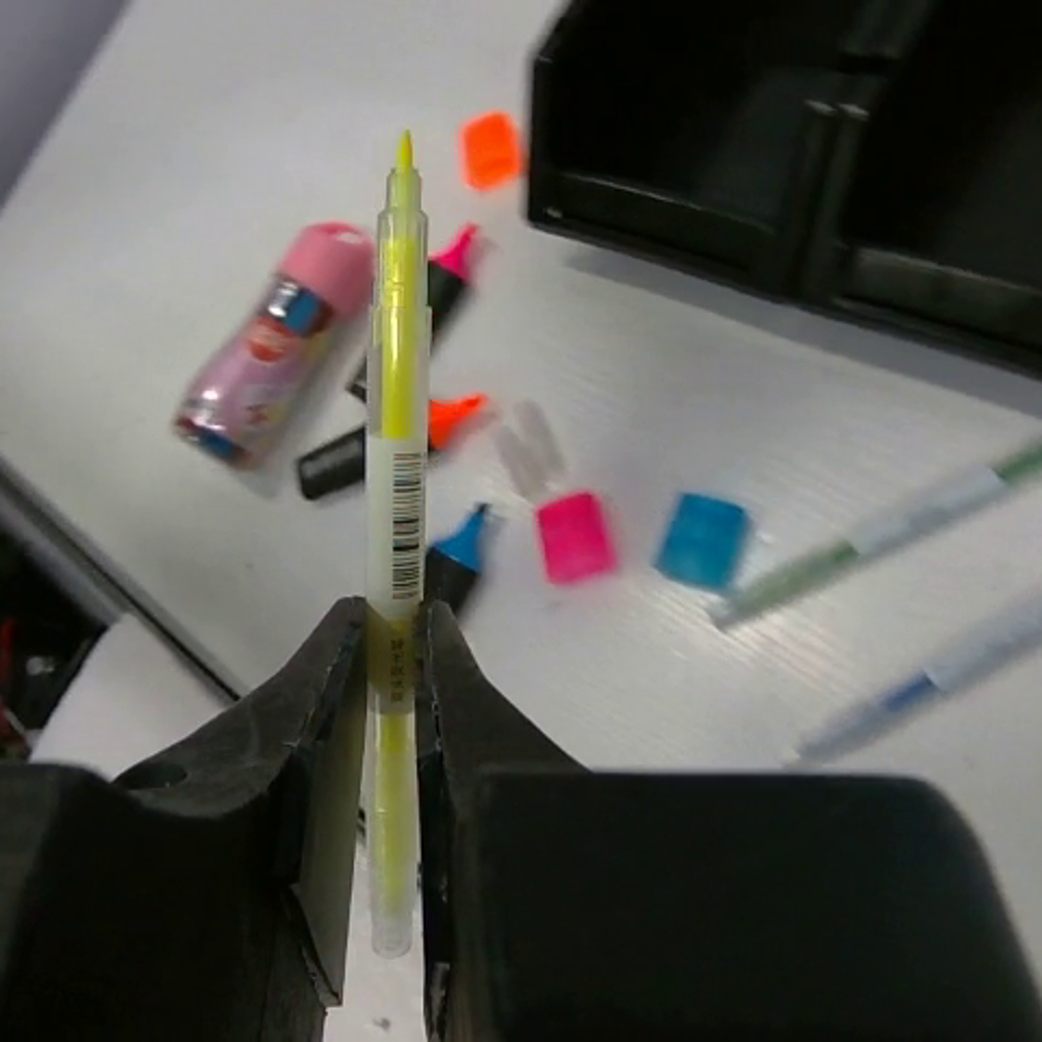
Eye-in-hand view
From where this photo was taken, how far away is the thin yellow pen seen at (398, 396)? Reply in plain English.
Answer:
Judging by eye, the thin yellow pen seen at (398, 396) is 5.1 in from the camera.
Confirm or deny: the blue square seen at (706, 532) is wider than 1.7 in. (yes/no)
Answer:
no
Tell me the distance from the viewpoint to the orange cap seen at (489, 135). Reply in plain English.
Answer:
The distance from the camera to the orange cap seen at (489, 135) is 16.3 in.
